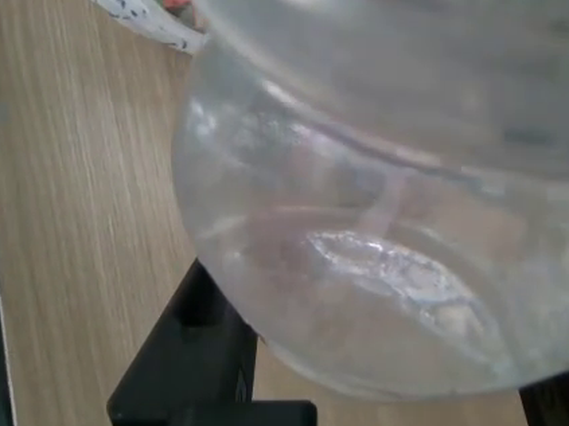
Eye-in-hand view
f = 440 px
Comparing the point at column 62, row 2 and the point at column 84, row 323, the more distant object is the point at column 62, row 2.
The estimated depth of the point at column 84, row 230 from the camera is 32.9 centimetres.
The point at column 175, row 242 sits 35.8 centimetres from the camera.
The camera sees the point at column 336, row 422 at a depth of 37.2 centimetres.
The real-world distance between the point at column 84, row 323 and the point at column 92, row 229 is approximately 6.7 centimetres.
Of the point at column 164, row 30 and the point at column 92, row 229, the one with the larger depth is the point at column 164, row 30.
